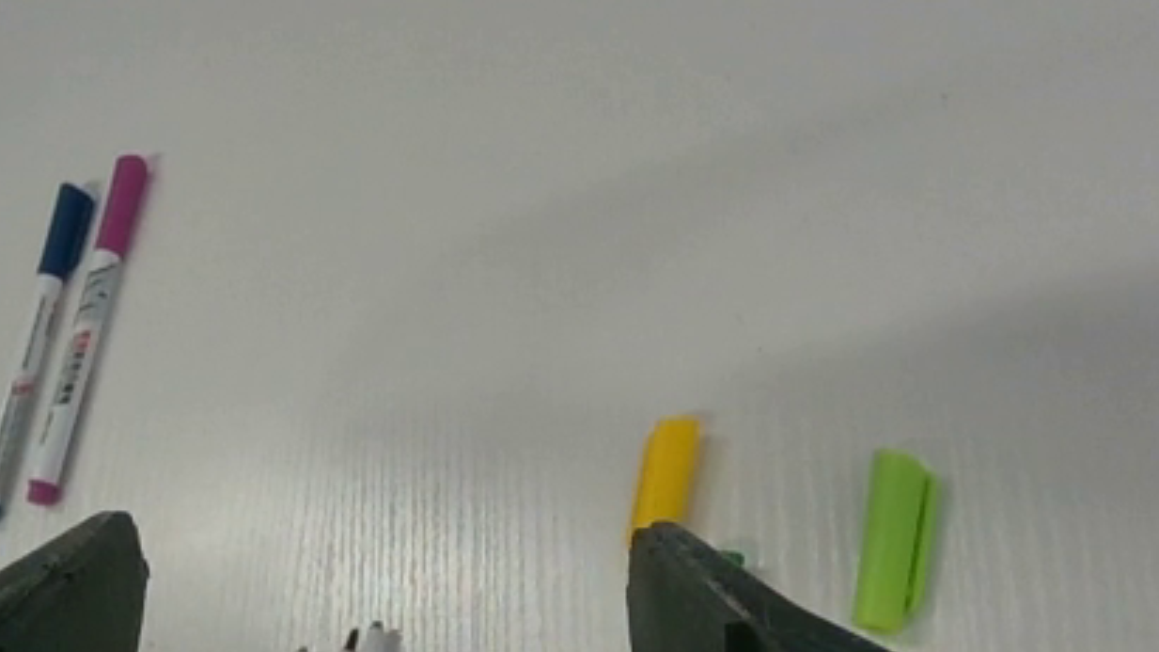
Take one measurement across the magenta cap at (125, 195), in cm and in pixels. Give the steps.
True span: about 3.8 cm
Opposite edges: (111, 250), (136, 157)
Apparent span = sqrt((136 - 111)^2 + (250 - 157)^2) = 96 px
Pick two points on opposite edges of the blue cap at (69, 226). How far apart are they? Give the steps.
True span: about 3.7 cm
Opposite edges: (56, 274), (80, 187)
Apparent span = sqrt((80 - 56)^2 + (274 - 187)^2) = 90 px
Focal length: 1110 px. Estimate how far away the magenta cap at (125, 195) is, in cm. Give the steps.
Distance = focal length * true span / apparent span = 1110 * 3.8 / 96 = 43.9 cm
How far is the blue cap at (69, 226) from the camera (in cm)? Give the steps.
Distance = focal length * true span / apparent span = 1110 * 3.7 / 90 = 45.6 cm
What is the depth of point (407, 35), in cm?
40.2
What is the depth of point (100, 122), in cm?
46.9
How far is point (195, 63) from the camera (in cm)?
45.4
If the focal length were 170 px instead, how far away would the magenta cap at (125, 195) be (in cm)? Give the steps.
Distance = focal length * true span / apparent span = 170 * 3.8 / 96 = 6.7 cm
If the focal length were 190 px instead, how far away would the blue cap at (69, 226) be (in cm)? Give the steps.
Distance = focal length * true span / apparent span = 190 * 3.7 / 90 = 7.8 cm
